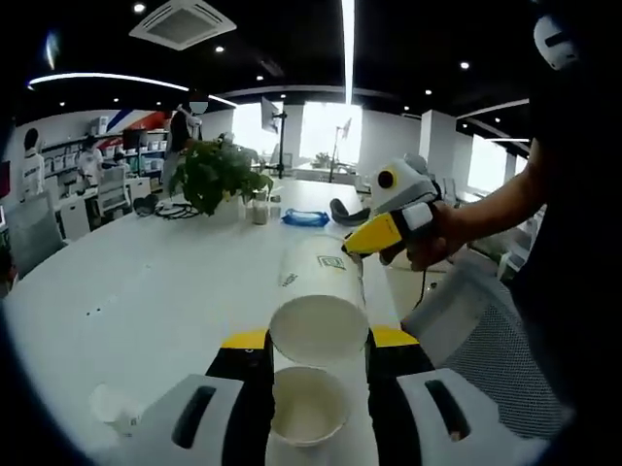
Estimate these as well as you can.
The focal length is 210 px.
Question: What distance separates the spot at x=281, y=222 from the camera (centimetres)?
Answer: 79.7cm

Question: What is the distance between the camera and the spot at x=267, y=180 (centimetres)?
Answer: 75.9cm

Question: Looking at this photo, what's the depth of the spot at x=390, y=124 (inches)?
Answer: 188.6in

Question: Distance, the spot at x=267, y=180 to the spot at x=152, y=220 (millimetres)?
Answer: 562mm

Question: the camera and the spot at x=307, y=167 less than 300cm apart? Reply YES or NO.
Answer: NO

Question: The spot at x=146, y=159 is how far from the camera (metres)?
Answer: 3.615m

